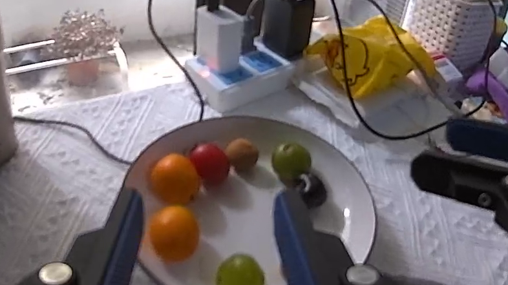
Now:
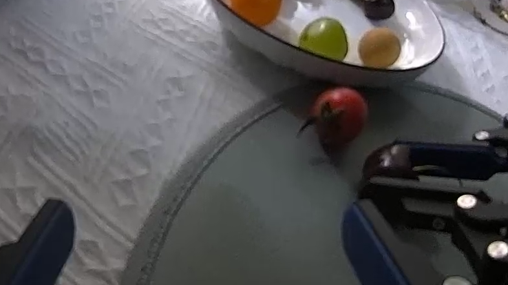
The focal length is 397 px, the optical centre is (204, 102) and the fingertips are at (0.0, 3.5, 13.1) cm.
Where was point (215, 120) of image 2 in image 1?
out of view
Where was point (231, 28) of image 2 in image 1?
[153, 266]
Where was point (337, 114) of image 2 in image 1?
out of view
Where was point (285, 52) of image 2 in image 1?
out of view
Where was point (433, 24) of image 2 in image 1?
[367, 209]
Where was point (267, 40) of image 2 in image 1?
out of view
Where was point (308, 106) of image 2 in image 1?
out of view
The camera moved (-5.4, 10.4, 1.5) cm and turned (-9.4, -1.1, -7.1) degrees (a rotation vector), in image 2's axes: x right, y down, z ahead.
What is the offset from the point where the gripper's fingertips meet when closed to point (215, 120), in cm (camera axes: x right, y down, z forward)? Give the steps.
Match in image 1: out of view, so can't triangulate
Depth ≈ 19.5 cm
Right of the camera = (x − centre x) × depth / focal length = (215 − 204) × 19.5 / 397 = 0.5 cm
Down from the camera = (y − centre y) × depth / focal length = (120 − 102) × 19.5 / 397 = 0.9 cm
From the fingertips = (right, down, depth) − fingertips = (0.5, 0.9, 19.5) − (0.0, 3.5, 13.1) = (0.5, -2.6, 6.4) cm
Would closing now pinch that exact spot? no
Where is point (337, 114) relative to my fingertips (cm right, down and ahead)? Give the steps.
Match in image 1: out of view, so can't triangulate
Depth ≈ 17.2 cm
Right of the camera ≈ 6.0 cm
Down from the camera ≈ 0.5 cm
From the fingertips = (right, down, depth) − fingertips = (6.0, 0.5, 17.2) − (0.0, 3.5, 13.1) = (6.0, -3.0, 4.1) cm
Would closing now pinch that exact spot? no
